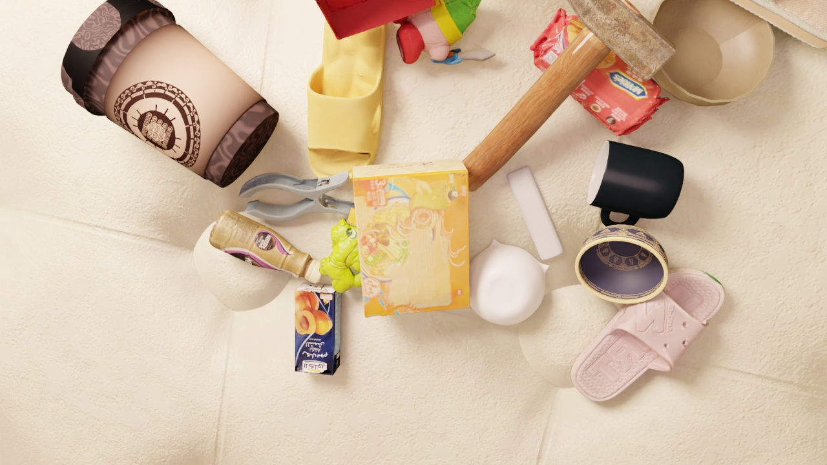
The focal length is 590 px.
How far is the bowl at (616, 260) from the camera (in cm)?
77.4
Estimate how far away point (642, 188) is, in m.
0.718
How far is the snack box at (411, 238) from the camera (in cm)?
78.7
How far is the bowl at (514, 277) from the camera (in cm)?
81.7
